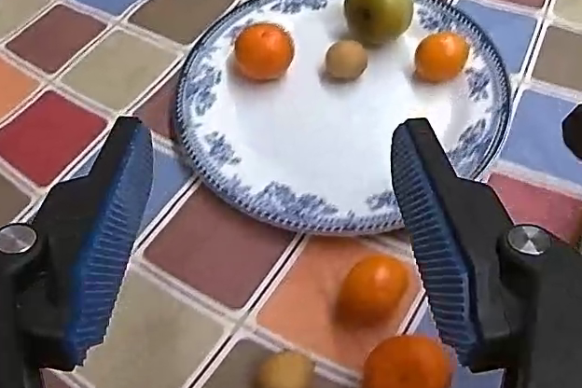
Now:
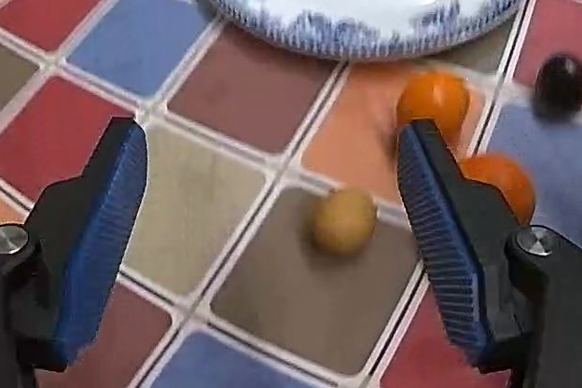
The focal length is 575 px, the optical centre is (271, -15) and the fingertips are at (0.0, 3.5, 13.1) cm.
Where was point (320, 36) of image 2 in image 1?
[283, 208]
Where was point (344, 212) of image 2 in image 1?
[288, 368]
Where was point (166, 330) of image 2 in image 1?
out of view
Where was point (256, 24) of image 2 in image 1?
[227, 190]
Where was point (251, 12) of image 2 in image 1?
[224, 177]
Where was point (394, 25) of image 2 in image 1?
[351, 203]
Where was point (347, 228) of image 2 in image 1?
[289, 381]
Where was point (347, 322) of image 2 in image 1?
out of view
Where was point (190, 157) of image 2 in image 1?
[159, 303]
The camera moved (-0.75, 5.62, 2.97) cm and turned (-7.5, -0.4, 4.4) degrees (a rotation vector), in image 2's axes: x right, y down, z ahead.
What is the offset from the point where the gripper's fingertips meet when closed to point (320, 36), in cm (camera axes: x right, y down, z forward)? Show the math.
Match in image 1: (283, 208)
Lens distortion: too large to triangulate
Estimated depth ≈ 28.2 cm
Right of the camera = (x - centre x) × depth / focal length = (320 - 271) × 28.2 / 575 = 2.4 cm
Down from the camera = (y - centre y) × depth / focal length = (36 - (-15)) × 28.2 / 575 = 2.5 cm
Offset = (right, down, depth) - fingertips = (2.4, 2.5, 28.2) - (0.0, 3.5, 13.1) = (2.4, -1.0, 15.1) cm
Would closing now pinch that exact spot? no
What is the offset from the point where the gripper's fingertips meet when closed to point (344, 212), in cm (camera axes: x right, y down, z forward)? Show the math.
Match in image 1: (288, 368)
Lens distortion: too large to triangulate
Estimated depth ≈ 20.7 cm
Right of the camera ≈ 2.8 cm
Down from the camera ≈ 8.7 cm
Offset = (right, down, depth) - fingertips = (2.8, 8.7, 20.7) - (0.0, 3.5, 13.1) = (2.8, 5.2, 7.6) cm
Would closing now pinch that exact spot? no
